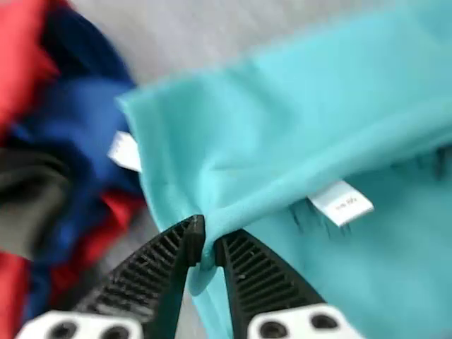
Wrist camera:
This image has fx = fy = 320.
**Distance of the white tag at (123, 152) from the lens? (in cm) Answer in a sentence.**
The depth of the white tag at (123, 152) is 15.4 cm.

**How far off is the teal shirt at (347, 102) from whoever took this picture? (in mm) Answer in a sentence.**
Relative to the camera, the teal shirt at (347, 102) sits at a depth of 165 mm.

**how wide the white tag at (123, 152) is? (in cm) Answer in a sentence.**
A gripper closing on the white tag at (123, 152) needs an opening of about 1.4 cm.

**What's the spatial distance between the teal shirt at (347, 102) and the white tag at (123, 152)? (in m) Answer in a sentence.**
Taking depth into account, the teal shirt at (347, 102) and the white tag at (123, 152) are 0.115 m apart.

